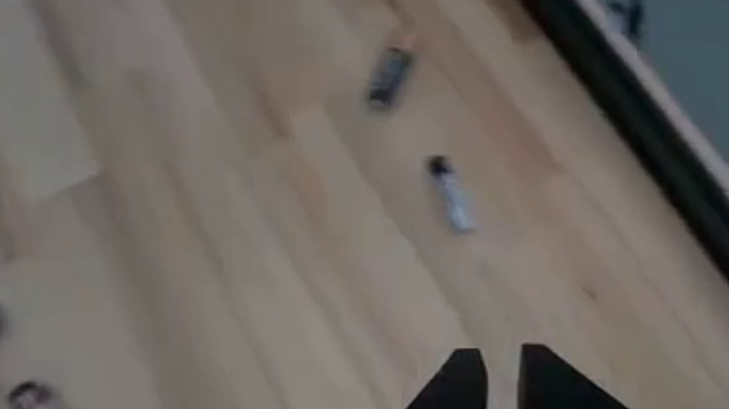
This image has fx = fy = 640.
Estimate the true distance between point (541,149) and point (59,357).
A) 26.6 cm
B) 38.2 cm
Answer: A
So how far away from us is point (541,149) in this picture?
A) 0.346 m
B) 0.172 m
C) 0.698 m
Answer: A
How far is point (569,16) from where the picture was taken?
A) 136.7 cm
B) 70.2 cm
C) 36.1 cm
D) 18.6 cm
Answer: C
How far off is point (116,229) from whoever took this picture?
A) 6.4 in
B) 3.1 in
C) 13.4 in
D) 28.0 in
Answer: C
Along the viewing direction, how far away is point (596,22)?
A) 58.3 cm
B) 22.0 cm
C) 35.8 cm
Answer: C
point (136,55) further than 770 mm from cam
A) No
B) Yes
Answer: A
